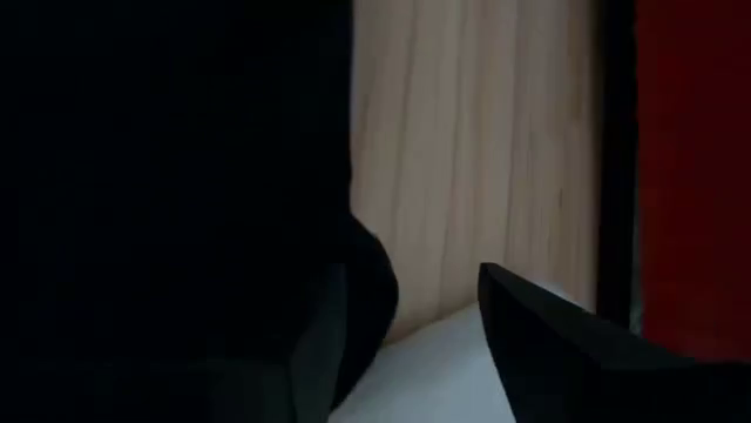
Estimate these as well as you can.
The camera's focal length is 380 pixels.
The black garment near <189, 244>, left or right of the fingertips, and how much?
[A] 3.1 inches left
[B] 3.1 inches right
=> A
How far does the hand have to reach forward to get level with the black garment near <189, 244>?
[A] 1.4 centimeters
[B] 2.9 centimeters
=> B
